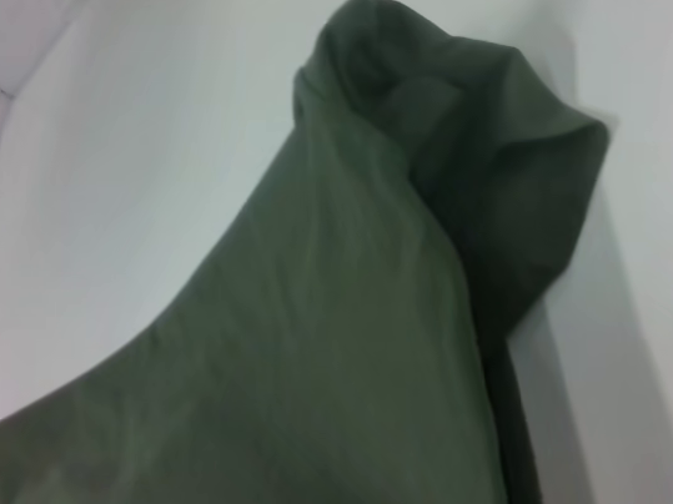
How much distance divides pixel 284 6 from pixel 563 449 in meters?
0.41

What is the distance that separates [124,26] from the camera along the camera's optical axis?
2.966 ft

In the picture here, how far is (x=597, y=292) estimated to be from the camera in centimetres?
24.5

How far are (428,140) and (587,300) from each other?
0.11m

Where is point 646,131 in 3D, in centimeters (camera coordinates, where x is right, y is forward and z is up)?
(10.3, 25.5, 4.0)

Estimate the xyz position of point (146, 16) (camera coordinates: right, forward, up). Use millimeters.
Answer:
(-212, 847, 264)

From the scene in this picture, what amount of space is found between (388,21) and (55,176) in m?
0.63

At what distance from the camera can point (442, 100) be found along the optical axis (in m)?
0.33

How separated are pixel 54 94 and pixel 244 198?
2.279 feet

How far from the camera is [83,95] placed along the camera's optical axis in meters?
0.92

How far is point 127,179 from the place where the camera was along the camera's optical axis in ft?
2.17

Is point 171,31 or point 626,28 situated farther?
point 171,31

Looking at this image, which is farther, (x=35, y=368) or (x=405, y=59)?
(x=35, y=368)

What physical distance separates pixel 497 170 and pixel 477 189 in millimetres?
11

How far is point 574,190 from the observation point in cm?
27.1

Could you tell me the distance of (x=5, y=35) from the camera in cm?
116.6

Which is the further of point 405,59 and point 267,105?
point 267,105

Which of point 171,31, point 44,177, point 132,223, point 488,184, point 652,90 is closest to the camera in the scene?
point 652,90

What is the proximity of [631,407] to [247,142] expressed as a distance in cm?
33.6

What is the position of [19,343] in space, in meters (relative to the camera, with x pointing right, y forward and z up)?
(-0.292, 0.701, -0.085)

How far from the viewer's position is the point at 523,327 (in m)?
0.26

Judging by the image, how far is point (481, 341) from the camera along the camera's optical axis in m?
0.28

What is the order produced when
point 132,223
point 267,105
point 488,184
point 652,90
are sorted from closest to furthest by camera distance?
point 652,90, point 488,184, point 267,105, point 132,223
